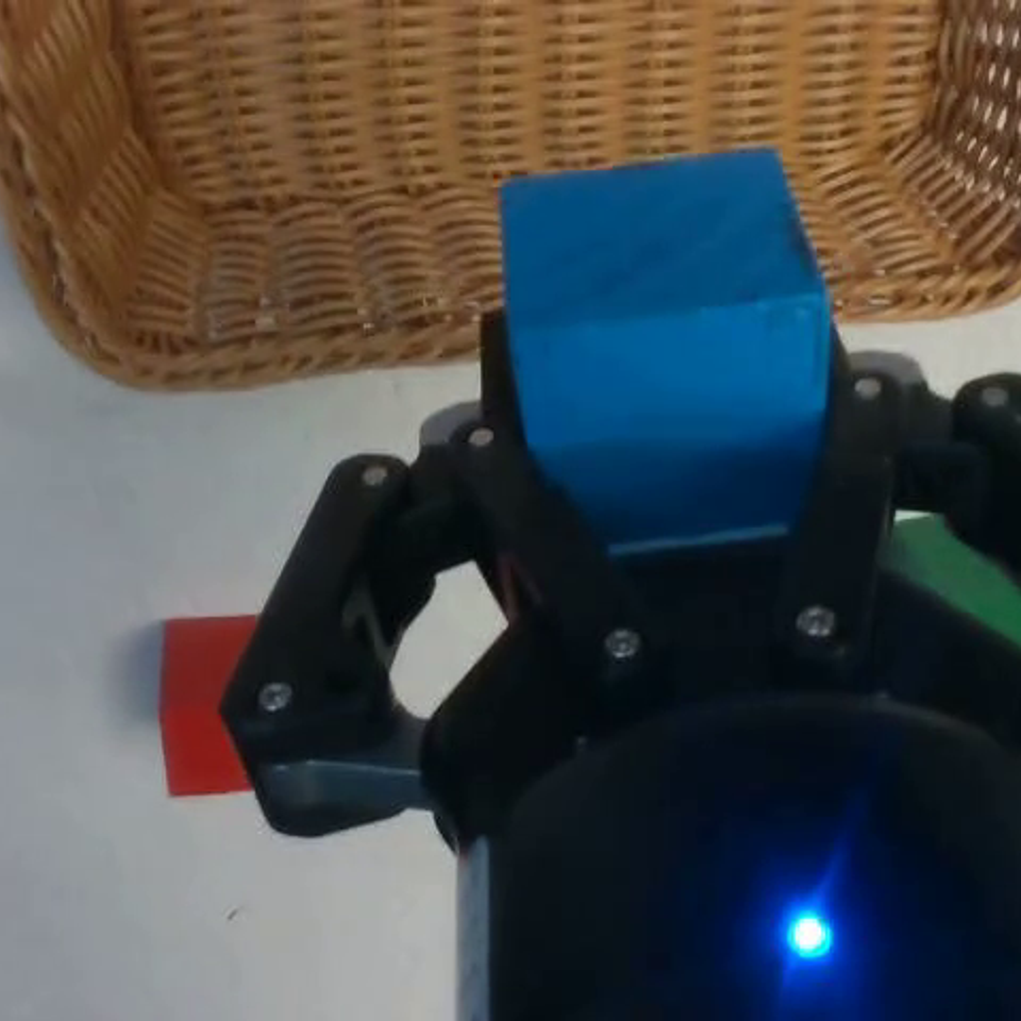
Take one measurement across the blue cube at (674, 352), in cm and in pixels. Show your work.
True size ≈ 4.0 cm
Edges: (515, 373), (829, 332)
Size in the image = √((829 - 515)² + (373 - 332)²) = 317 px
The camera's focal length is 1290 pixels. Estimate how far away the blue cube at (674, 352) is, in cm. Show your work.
Depth = focal length · true size / size in the image = 1290 · 4.0 / 317 = 16.3 cm
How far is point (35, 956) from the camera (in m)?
0.634
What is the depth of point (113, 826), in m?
0.582
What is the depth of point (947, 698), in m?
0.134
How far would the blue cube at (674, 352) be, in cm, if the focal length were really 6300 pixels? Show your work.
Depth = focal length · true size / size in the image = 6300 · 4.0 / 317 = 79.5 cm
